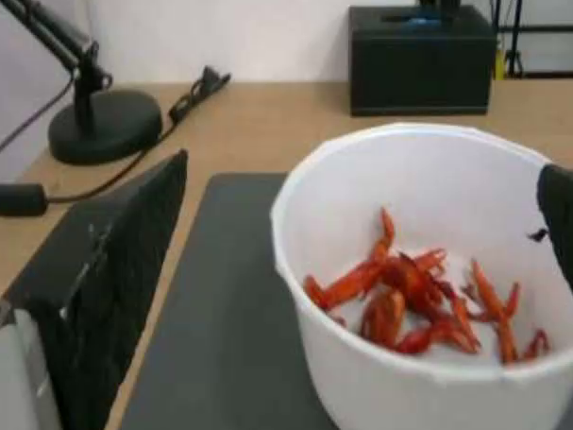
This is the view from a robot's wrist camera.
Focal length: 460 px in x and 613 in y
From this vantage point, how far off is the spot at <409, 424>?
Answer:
24.7cm
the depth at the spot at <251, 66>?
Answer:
76.4cm
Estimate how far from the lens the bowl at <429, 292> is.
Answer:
35.1cm
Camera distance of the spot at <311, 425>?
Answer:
31.6cm
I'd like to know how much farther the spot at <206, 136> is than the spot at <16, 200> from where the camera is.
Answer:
13.0cm
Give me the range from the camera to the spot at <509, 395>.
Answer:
22.5cm
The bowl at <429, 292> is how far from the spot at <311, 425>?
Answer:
11.8cm
